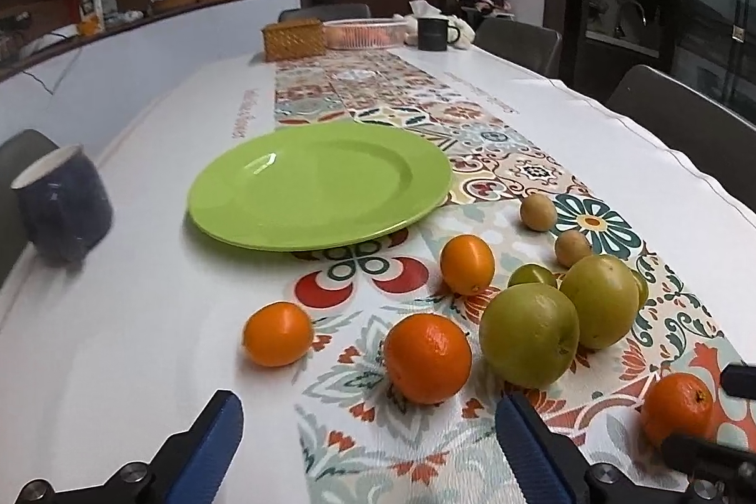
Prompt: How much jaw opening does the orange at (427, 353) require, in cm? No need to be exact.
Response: 4

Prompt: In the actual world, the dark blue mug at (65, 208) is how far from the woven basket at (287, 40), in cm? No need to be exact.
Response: 81

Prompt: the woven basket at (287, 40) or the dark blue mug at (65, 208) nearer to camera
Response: dark blue mug

